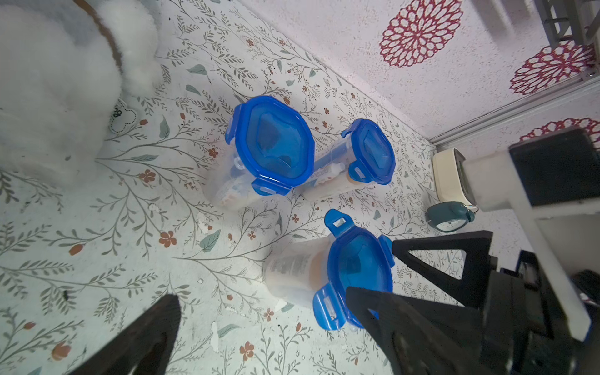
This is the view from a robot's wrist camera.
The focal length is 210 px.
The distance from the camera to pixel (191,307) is 241mm.
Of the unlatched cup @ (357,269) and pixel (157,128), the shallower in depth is the unlatched cup @ (357,269).
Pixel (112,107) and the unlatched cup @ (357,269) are 291mm apart.
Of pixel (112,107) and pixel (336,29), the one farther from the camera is pixel (336,29).
